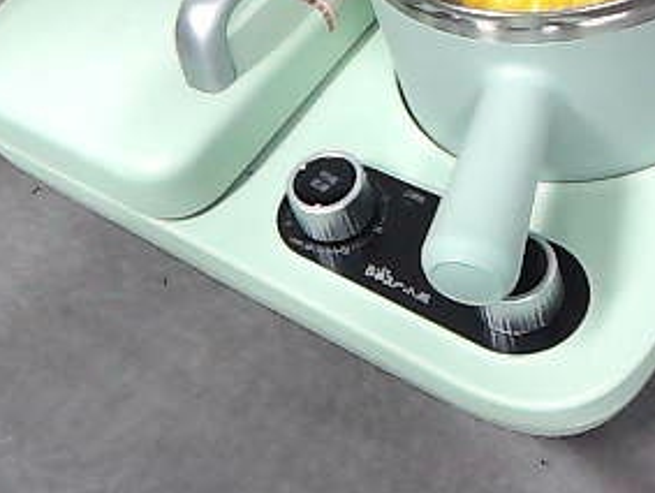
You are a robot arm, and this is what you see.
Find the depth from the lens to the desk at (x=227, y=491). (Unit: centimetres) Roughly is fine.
About 44 cm.
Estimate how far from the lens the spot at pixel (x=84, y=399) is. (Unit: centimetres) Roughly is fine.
About 48 cm.
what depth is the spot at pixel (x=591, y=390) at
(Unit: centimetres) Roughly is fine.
About 37 cm.
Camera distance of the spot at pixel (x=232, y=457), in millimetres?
About 444 mm.
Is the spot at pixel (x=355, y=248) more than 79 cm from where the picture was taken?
No.
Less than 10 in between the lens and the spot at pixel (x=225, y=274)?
No.
